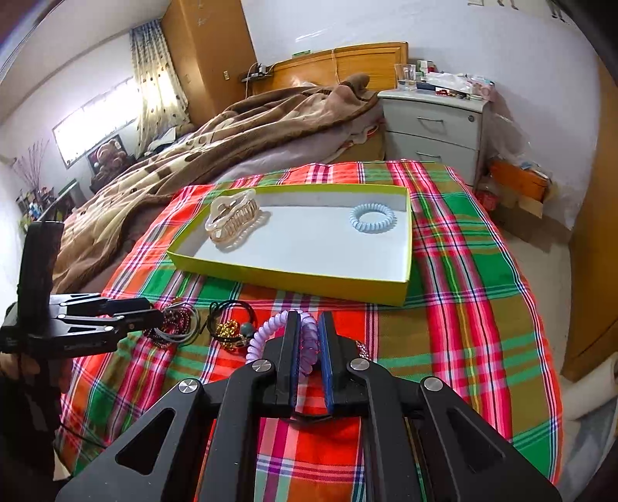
- What's the z-distance of pixel 376,204 from the camera (centimeters)?
= 28.8
- please estimate depth for pixel 323,69
Measure in centimeters.
= 116.4
- For pixel 385,108 and pixel 249,257, whose distance to the camera is larger?
= pixel 385,108
- From this vantage point, how far off is pixel 215,237 (centimeters)?
= 28.9
- camera to pixel 342,357 distance pls
Measure in centimeters.
= 8.0
